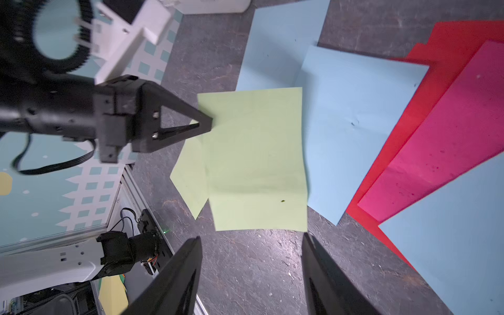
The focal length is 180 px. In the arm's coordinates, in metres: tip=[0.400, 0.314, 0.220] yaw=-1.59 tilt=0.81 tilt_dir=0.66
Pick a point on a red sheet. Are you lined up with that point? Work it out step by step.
Red sheet: at (447, 63)
Spot straight below the gripper: (323, 205)
Gap right in the image ~ 0.141 m
Gap up in the image ~ 0.159 m
Image right, in the arm's axes = (cos(yaw), sin(yaw)) = (cos(-1.59), sin(-1.59)) = (-0.019, -1.000)
Image up, in the arm's axes = (-sin(yaw), cos(yaw)) = (1.000, -0.019)
Move = gap right * image right + gap up * image up = 0.141 * (-0.019, -1.000) + 0.159 * (1.000, -0.019) = (0.156, -0.144) m
Goal = tip + move = (0.400, 0.314) + (0.156, -0.144) = (0.556, 0.170) m
Length of the move = sqrt(0.156**2 + (-0.144)**2) = 0.212 m
Lined up (within 0.02 m)? 0.212 >= 0.02, so no
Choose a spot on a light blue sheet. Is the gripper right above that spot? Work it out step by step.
Light blue sheet: at (359, 90)
Spot straight below the gripper: (323, 205)
Gap right in the image ~ 0.056 m
Gap up in the image ~ 0.152 m
Image right, in the arm's axes = (cos(yaw), sin(yaw)) = (cos(-1.59), sin(-1.59)) = (-0.019, -1.000)
Image up, in the arm's axes = (-sin(yaw), cos(yaw)) = (1.000, -0.019)
Move = gap right * image right + gap up * image up = 0.056 * (-0.019, -1.000) + 0.152 * (1.000, -0.019) = (0.151, -0.059) m
Goal = tip + move = (0.400, 0.314) + (0.151, -0.059) = (0.551, 0.255) m
Length of the move = sqrt(0.151**2 + (-0.059)**2) = 0.162 m
Lined up (within 0.02 m)? 0.162 >= 0.02, so no
